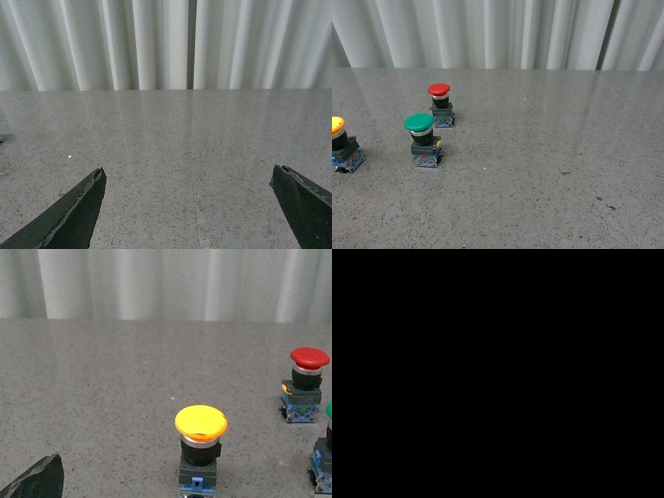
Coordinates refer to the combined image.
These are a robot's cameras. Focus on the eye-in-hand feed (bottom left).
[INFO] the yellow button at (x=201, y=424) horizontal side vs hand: right
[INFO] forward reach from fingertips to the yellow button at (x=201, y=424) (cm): 13.3
